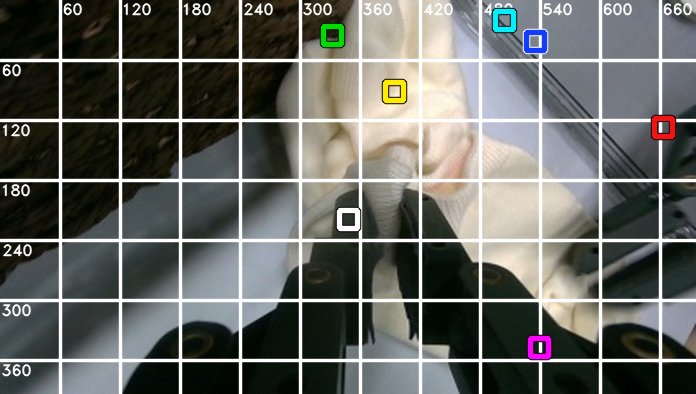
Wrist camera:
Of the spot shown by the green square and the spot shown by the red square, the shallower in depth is the spot shown by the green square.
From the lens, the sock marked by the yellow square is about 4.7 inches away.
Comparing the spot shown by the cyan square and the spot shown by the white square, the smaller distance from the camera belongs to the spot shown by the white square.
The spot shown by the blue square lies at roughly 7.2 inches from the camera.
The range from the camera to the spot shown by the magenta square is 2.0 inches.
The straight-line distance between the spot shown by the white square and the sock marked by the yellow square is 2.2 inches.
